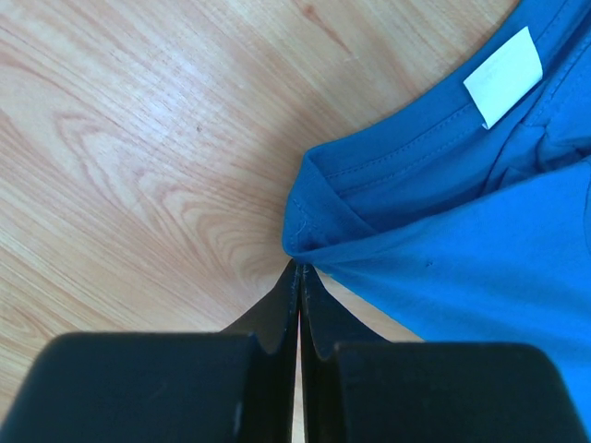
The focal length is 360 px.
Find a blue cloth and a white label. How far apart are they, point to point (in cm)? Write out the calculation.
Blue cloth: pixel (452, 221), depth: about 14.9 cm
White label: pixel (512, 71), depth: about 12.9 cm
Difference across the image: about 5.6 cm
Depth difference = 14.9 - 12.9 = 2.0 cm
Straight-line distance = sqrt(difference across the image^2 + depth difference^2) = sqrt(5.6^2 + 2.0^2) = 5.9 cm
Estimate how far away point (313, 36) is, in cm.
12.1
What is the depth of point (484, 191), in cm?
14.6
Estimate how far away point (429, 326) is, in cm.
16.9
